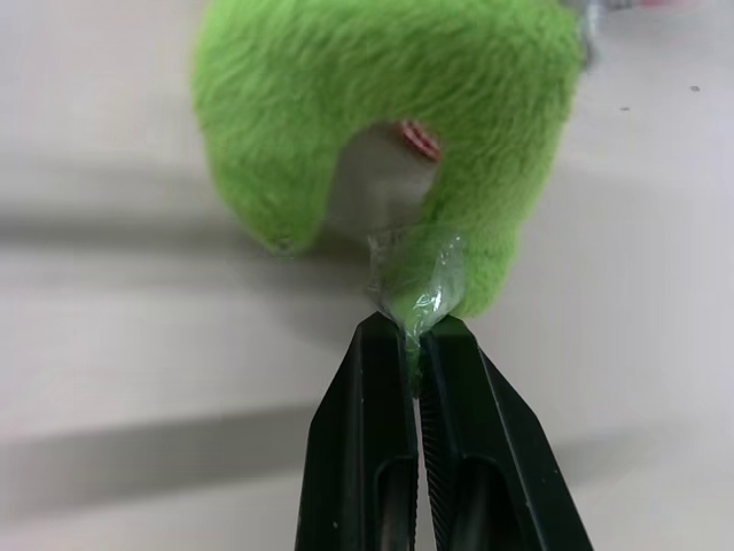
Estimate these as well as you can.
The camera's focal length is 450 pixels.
<question>I want to know how far the keychain located at (459, 93) is from the camera. In meters, please. Answer in JSON.</question>
<answer>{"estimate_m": 0.063}</answer>
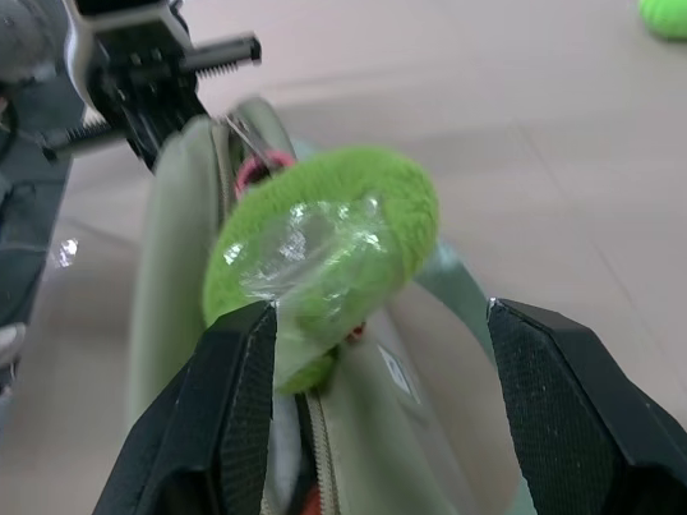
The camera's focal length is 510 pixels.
<question>I want to know how far the spot at (84, 224) is from the camera. In meters, please. Answer in JSON.</question>
<answer>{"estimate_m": 0.402}</answer>
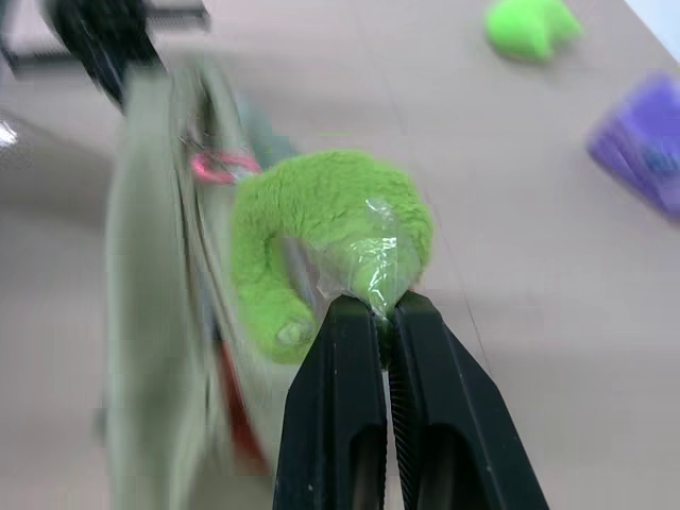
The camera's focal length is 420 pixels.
<question>I want to know how far the spot at (275, 336) is from the camera. In meters, please. Answer in JSON.</question>
<answer>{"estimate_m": 0.109}</answer>
